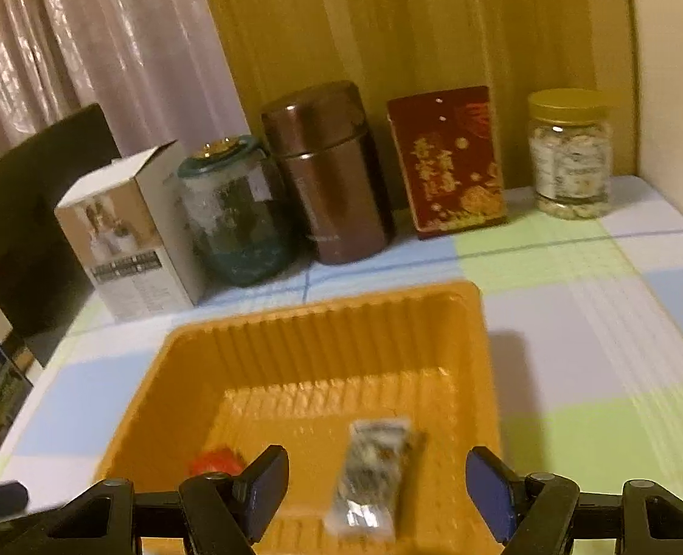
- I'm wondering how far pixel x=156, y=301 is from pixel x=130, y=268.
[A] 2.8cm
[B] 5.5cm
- B
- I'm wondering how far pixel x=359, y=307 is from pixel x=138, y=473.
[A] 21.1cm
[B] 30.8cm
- A
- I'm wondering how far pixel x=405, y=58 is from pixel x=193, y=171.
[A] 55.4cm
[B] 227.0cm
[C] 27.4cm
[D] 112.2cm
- C
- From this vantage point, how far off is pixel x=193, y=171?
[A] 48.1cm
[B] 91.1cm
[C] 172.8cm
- A
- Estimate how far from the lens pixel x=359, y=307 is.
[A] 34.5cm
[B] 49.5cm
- A
